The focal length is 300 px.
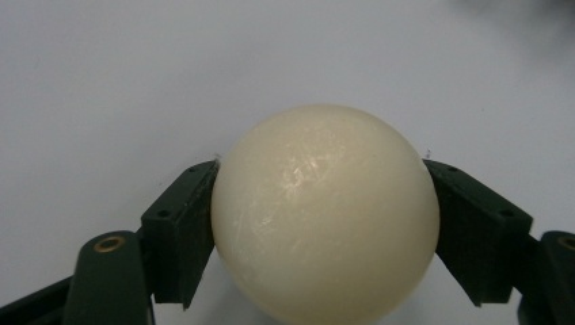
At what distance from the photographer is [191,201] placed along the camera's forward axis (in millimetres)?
75

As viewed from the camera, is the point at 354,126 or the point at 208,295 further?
the point at 208,295

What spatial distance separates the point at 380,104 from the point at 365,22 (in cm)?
6.3

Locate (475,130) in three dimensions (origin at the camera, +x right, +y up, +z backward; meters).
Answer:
(0.101, 0.017, -0.158)

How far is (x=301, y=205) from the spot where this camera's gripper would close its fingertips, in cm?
4.3

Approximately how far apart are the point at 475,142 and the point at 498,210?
0.102 meters

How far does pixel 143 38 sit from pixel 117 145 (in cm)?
7.3

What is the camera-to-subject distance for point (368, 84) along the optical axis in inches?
6.59

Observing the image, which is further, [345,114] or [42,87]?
[42,87]

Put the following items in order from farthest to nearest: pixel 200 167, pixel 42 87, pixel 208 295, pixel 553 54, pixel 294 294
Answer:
pixel 553 54, pixel 42 87, pixel 208 295, pixel 200 167, pixel 294 294

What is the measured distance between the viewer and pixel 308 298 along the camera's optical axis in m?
0.068

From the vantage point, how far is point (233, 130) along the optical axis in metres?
0.153

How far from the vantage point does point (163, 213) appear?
0.069 meters

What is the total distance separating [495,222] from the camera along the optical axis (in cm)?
6.7

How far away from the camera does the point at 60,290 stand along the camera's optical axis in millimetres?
60

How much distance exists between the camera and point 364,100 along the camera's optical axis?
0.535ft

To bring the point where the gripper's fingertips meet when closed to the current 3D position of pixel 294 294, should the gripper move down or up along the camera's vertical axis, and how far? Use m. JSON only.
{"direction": "down", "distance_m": 0.023}

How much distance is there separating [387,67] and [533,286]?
0.138m

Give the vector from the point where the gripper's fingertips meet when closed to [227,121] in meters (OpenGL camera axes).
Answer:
(-0.041, 0.029, -0.041)

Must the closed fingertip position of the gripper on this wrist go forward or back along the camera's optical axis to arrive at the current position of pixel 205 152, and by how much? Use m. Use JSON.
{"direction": "forward", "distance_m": 0.034}

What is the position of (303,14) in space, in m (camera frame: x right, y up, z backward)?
(0.010, 0.095, -0.188)

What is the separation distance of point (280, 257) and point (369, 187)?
0.090 feet

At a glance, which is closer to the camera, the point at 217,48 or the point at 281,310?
the point at 281,310

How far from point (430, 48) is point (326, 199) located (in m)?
0.156

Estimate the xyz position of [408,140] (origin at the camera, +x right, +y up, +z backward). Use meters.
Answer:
(0.064, 0.012, -0.154)

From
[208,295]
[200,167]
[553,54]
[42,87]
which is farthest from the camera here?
[553,54]

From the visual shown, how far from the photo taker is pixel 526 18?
194 millimetres
